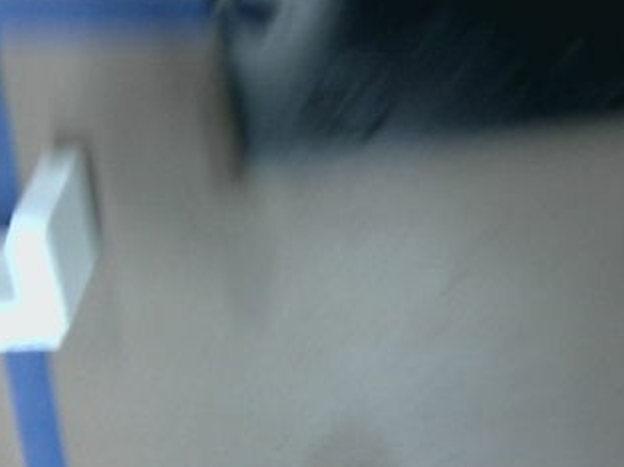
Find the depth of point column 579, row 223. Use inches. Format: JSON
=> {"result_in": 9.3}
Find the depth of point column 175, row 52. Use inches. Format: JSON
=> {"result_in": 9.0}
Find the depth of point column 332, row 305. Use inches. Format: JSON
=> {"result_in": 9.8}
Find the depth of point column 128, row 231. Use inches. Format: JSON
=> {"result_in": 9.7}
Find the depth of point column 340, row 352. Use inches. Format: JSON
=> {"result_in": 10.0}
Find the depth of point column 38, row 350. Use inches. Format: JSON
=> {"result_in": 10.1}
